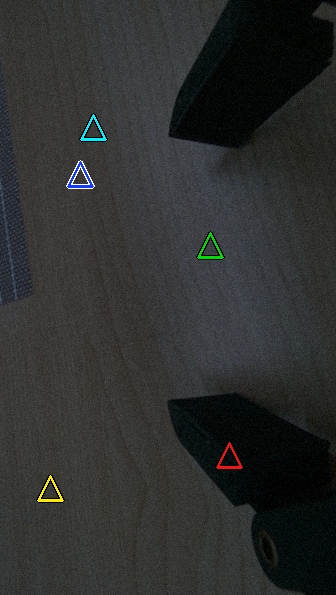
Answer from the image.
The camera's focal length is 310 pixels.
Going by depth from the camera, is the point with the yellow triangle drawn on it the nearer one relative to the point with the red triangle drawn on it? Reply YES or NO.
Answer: NO
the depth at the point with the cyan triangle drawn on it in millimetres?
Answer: That's 129 mm.
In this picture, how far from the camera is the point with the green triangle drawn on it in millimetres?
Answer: Depth: 104 mm.
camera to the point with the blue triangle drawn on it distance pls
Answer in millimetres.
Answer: Depth: 132 mm.
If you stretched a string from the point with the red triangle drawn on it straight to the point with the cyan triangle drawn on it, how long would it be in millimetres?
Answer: Close to 132 mm.
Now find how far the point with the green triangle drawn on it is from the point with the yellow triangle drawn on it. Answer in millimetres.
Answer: It comes to 132 mm.
